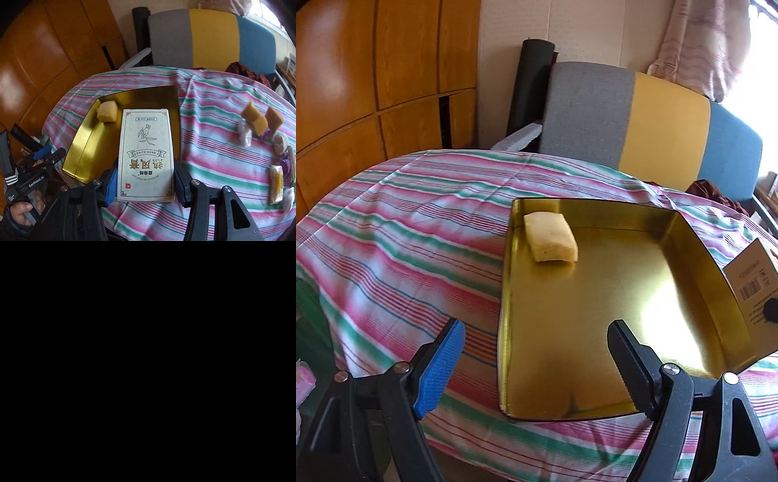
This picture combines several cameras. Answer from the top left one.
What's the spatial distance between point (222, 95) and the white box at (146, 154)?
343 mm
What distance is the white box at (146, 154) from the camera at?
103 mm
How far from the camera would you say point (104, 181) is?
77 mm
